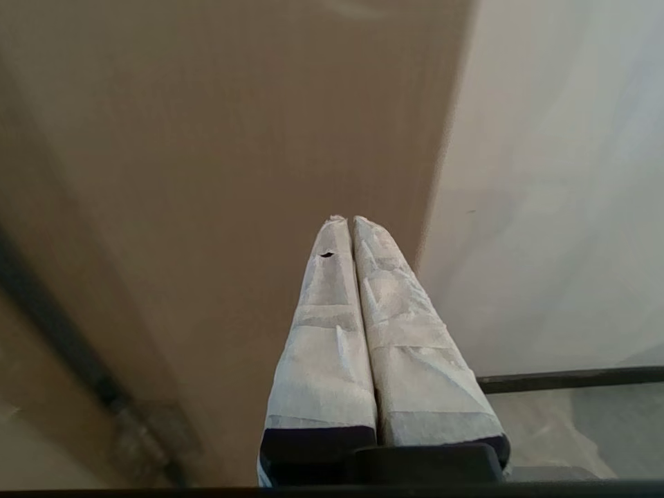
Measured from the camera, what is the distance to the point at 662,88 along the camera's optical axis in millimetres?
398

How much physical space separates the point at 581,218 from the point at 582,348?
32.9 cm

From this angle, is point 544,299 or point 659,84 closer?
point 659,84

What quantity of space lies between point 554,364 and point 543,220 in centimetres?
38.4

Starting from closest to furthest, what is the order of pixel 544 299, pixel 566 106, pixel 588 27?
1. pixel 588 27
2. pixel 566 106
3. pixel 544 299

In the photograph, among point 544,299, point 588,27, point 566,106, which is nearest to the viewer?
point 588,27

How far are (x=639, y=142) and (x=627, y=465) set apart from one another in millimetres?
550

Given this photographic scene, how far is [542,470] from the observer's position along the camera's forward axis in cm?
72.0

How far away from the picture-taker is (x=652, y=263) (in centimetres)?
58.2

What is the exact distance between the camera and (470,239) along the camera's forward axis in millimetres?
518

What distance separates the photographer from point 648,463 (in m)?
0.723

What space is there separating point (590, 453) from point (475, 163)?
0.572 metres

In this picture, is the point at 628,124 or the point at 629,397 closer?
the point at 628,124

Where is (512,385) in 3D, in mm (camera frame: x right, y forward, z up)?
(317, 807, -241)

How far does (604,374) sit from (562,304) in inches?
11.18

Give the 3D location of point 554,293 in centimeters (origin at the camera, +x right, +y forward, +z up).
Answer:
(29.5, 61.4, -6.0)

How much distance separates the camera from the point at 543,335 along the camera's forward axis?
70.2 cm

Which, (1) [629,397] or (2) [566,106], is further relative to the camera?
(1) [629,397]

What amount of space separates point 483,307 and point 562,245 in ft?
0.443

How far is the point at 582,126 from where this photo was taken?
420 mm

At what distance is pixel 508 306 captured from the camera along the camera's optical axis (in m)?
0.628

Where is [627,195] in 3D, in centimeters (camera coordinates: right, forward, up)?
(31.0, 48.9, 5.6)

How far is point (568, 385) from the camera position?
0.815 m
